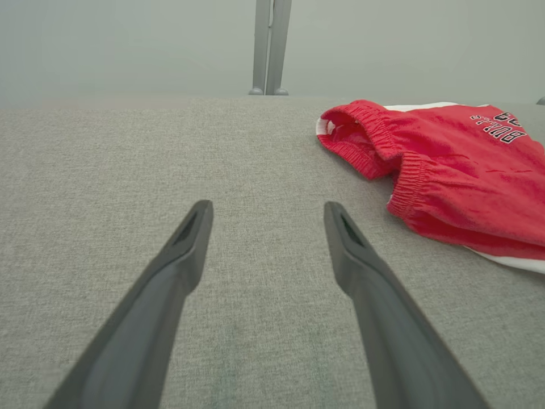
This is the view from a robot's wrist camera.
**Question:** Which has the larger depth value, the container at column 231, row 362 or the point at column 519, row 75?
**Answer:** I don't see the container anywhere in the frame.

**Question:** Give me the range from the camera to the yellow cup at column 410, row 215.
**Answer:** I can't see the yellow cup here.

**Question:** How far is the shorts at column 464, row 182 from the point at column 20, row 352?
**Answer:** Approximately 0.305 metres.

